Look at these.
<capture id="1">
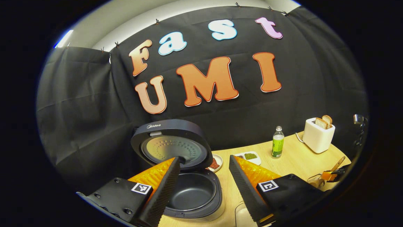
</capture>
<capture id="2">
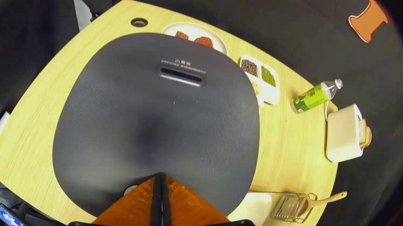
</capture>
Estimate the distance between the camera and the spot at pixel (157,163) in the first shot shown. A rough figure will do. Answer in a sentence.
The camera is separated from the spot at pixel (157,163) in the first shot shown by 35 cm.

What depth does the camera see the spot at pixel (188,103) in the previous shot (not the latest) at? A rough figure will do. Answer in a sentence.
The camera sees the spot at pixel (188,103) in the previous shot (not the latest) at a depth of 76 cm.

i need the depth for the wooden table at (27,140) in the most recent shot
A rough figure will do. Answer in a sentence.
From where the picture was taken, the wooden table at (27,140) in the most recent shot is about 23 cm away.

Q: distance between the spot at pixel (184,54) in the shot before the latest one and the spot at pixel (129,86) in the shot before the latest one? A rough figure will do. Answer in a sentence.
The 3D distance between the spot at pixel (184,54) in the shot before the latest one and the spot at pixel (129,86) in the shot before the latest one comes to 65 cm.

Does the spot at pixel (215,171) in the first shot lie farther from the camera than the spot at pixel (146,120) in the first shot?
No

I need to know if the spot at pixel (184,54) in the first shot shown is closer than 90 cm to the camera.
Yes

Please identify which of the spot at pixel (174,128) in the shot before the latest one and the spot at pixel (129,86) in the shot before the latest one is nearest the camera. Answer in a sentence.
In the depth comparison of the spot at pixel (174,128) in the shot before the latest one and the spot at pixel (129,86) in the shot before the latest one, the closer one is the spot at pixel (174,128) in the shot before the latest one.

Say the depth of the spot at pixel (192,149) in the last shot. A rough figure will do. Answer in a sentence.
From the lens, the spot at pixel (192,149) in the last shot is about 16 cm away.

